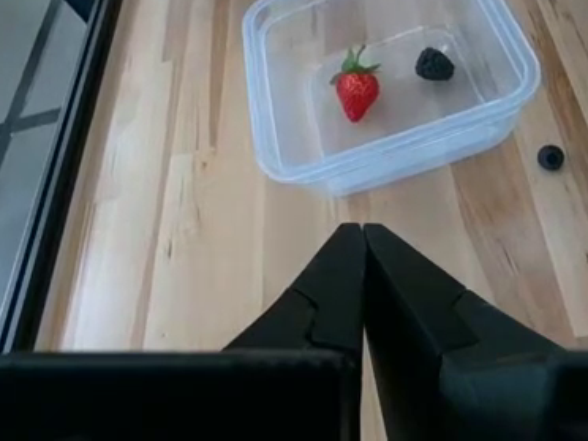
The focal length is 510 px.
<question>In this picture, the dark berry seen at column 433, row 68 is left of the gripper or right? Tell me briefly.</question>
<answer>The answer is right.</answer>
<question>Is the strawberry seen at column 356, row 82 less than 51 cm from the gripper's fingertips? (yes/no)</question>
<answer>Yes.</answer>
<question>please estimate depth for the dark berry seen at column 433, row 68
Tell me briefly.</question>
<answer>Roughly 36.0 cm.</answer>
